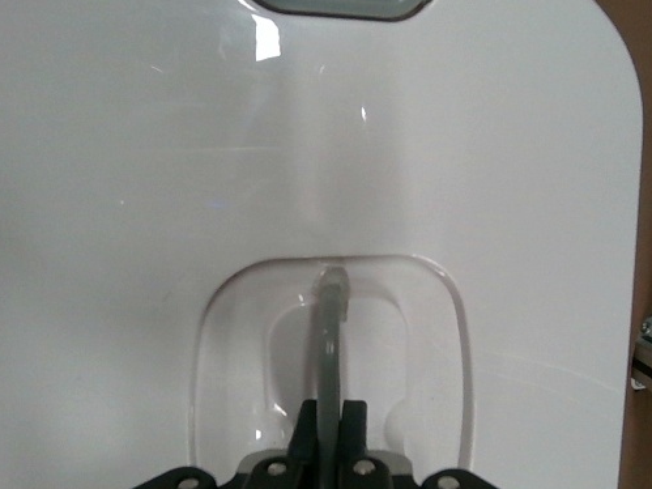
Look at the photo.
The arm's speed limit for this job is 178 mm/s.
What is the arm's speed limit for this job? The arm's speed limit is 178 mm/s.
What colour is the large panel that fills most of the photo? The large panel is white.
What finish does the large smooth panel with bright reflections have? Glossy
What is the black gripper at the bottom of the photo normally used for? Gripping and holding objects
Need depth of the spot at (x=113, y=199) from the camera. I need it in cm. Format: JSON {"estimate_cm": 15.9}
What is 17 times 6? It is 102
